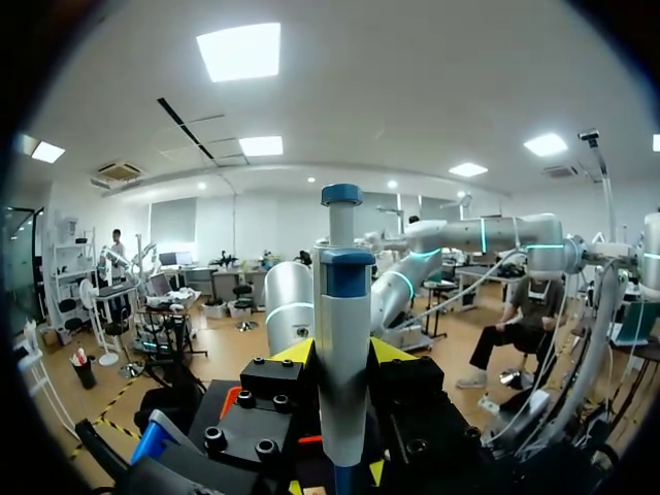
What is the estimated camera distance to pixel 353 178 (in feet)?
14.275

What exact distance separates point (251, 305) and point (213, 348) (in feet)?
3.242

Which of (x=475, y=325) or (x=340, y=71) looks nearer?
(x=340, y=71)

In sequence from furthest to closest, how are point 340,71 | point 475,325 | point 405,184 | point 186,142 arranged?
1. point 405,184
2. point 475,325
3. point 186,142
4. point 340,71

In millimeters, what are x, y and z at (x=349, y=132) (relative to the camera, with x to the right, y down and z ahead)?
(112, -1637, 2512)

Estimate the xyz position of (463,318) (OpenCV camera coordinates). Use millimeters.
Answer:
(2008, 976, 3082)

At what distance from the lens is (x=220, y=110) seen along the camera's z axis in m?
1.618

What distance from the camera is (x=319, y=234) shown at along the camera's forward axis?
5.277 meters

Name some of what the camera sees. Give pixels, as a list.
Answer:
- pipette (342, 340)

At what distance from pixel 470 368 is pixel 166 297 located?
2.954 metres

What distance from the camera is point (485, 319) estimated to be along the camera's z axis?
2.881 m

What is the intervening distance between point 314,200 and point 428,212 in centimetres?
331.3

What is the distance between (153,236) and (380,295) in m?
6.467

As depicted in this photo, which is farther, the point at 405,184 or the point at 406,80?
the point at 405,184

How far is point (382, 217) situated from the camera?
223.91 inches

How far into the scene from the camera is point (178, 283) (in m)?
4.064

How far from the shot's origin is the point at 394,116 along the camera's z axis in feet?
6.717

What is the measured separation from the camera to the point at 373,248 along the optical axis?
172.5cm
